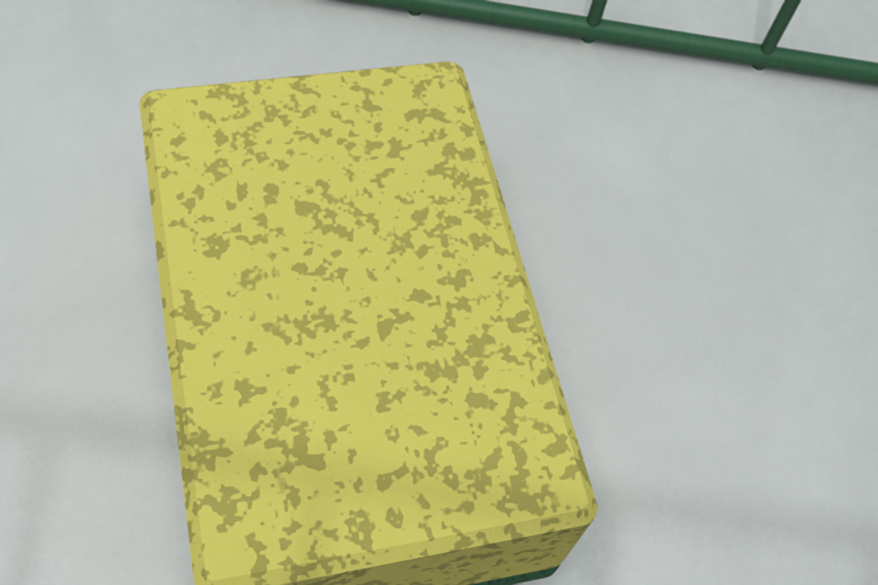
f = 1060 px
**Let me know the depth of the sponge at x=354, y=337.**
18.3 centimetres

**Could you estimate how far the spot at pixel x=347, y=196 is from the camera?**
19.8 centimetres

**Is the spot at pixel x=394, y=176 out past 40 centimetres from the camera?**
nope

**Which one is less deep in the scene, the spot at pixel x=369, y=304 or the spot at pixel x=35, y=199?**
the spot at pixel x=369, y=304

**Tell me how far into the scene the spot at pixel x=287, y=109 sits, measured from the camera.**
20.7 centimetres

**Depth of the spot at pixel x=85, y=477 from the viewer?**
20.1 centimetres

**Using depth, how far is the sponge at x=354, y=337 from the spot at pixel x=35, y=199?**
9.2 centimetres

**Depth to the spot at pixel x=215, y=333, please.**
18.1 centimetres

